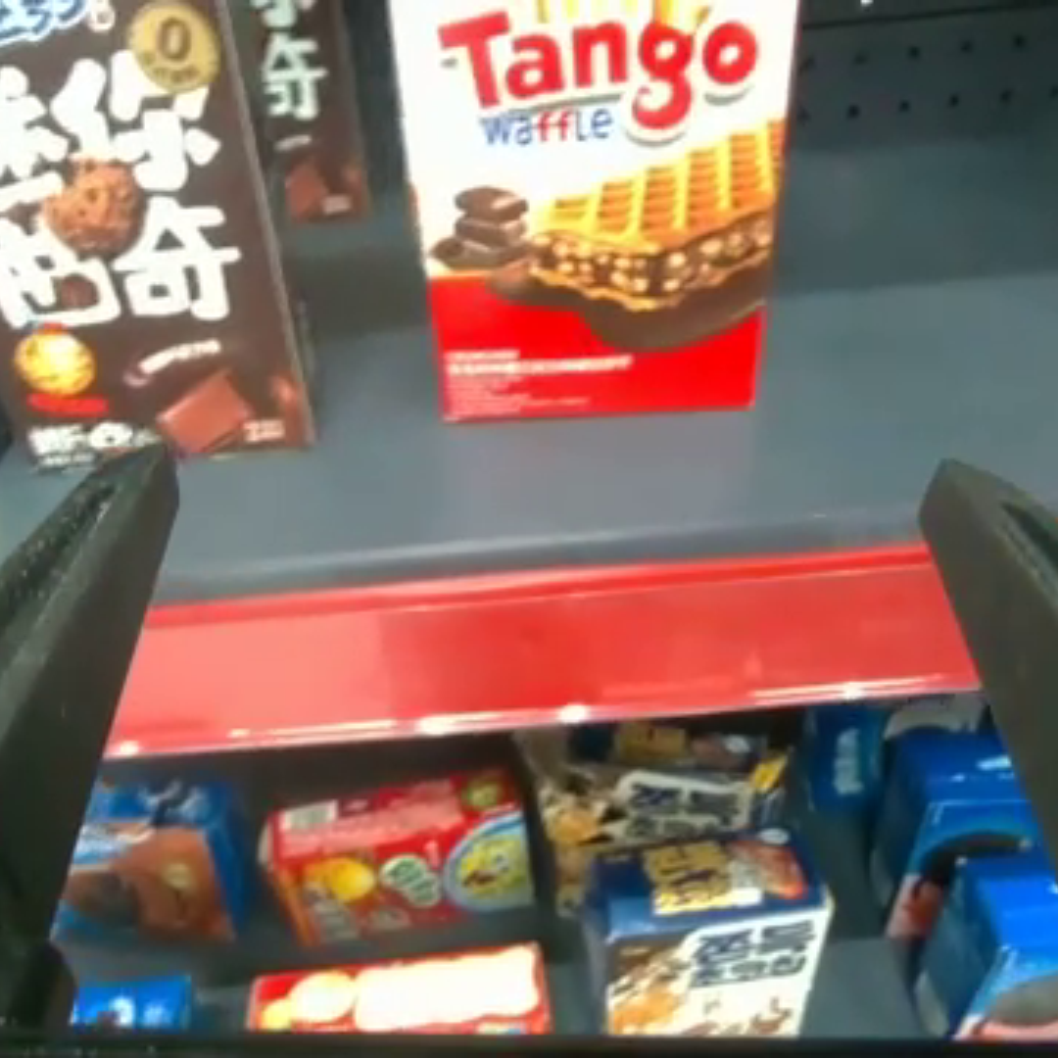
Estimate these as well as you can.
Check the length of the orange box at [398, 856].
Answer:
close to 15.3cm
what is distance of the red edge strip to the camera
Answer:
I'd estimate 25.8cm.
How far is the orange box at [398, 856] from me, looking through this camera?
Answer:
56.8cm, roughly.
